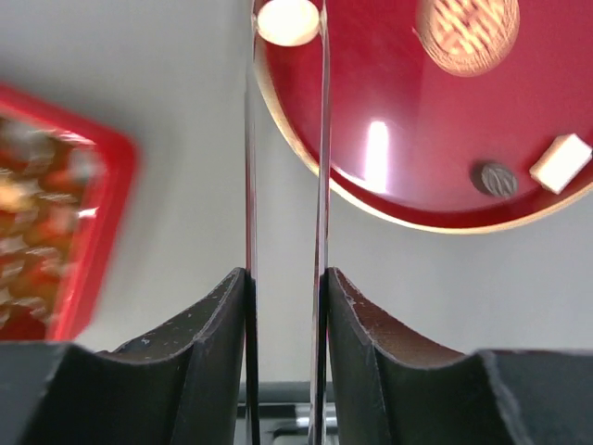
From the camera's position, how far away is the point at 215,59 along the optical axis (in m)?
0.263

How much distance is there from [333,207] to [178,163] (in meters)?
0.127

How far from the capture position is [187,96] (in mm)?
269

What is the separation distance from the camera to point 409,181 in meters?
0.284

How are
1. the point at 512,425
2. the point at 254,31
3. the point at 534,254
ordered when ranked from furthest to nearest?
the point at 534,254 > the point at 254,31 > the point at 512,425

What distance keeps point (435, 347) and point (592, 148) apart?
302mm

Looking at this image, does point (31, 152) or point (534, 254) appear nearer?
point (31, 152)

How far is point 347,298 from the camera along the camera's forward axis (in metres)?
0.107

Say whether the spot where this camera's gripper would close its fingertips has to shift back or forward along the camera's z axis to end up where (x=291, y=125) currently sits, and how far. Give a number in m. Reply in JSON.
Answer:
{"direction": "forward", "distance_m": 0.105}

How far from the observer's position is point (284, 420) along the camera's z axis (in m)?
0.345

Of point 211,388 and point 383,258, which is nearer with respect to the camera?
point 211,388

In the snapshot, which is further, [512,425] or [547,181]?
[547,181]

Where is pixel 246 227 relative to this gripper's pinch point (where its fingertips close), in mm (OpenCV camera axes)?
(-37, -19, 148)

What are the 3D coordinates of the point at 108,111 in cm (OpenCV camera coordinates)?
(-14.1, -8.6, 27.1)

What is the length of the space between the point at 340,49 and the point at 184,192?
159 millimetres

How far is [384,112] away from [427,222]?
8.9 cm

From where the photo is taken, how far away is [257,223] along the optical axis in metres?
0.296

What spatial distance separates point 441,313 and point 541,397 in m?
0.315

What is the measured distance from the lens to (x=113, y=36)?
0.844 ft

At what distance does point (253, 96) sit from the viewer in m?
0.270

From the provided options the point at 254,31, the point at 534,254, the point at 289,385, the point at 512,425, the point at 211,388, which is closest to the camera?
the point at 512,425

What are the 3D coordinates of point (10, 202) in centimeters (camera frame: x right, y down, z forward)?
(-20.9, -1.7, 26.2)

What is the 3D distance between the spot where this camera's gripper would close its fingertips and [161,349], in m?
0.083

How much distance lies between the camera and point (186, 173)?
0.285m

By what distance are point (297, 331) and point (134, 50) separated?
258 mm

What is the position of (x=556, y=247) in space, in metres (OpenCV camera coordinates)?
(0.222, 0.018, 0.306)

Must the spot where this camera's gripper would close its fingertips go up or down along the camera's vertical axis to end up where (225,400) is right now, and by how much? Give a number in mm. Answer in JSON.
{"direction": "down", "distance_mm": 23}
